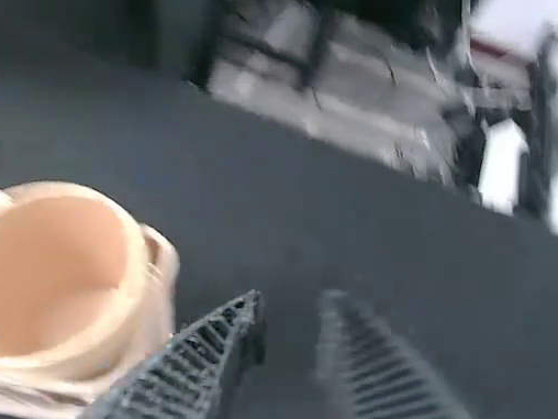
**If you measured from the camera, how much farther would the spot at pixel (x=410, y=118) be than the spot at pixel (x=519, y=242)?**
110.5 centimeters

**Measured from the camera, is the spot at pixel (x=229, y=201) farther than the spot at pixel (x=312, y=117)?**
no

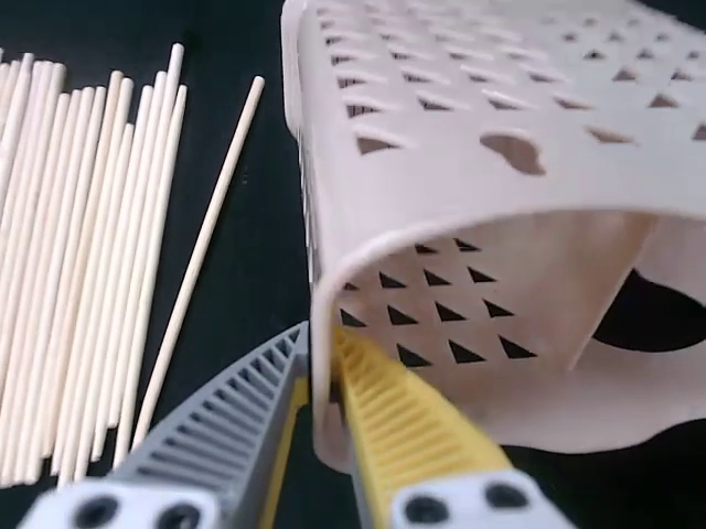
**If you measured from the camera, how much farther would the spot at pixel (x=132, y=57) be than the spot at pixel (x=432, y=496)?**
19.0 centimeters

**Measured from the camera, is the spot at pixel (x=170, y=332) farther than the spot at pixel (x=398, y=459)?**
yes

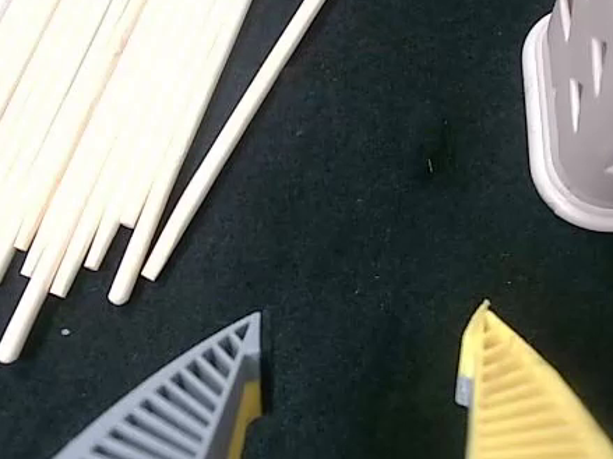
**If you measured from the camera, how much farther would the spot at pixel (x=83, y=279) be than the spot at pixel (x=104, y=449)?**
8.9 centimeters

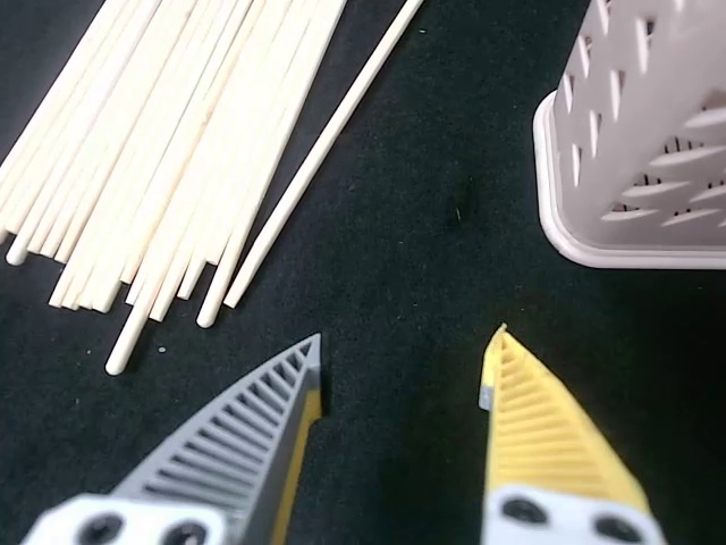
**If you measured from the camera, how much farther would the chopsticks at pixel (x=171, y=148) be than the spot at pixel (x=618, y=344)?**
4.0 centimeters

